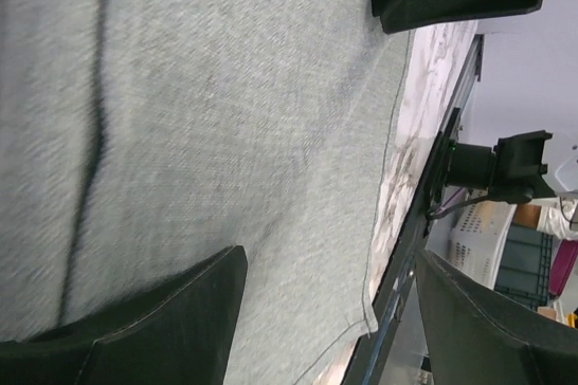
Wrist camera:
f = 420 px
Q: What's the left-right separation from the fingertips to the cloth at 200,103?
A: left: 3.6 cm
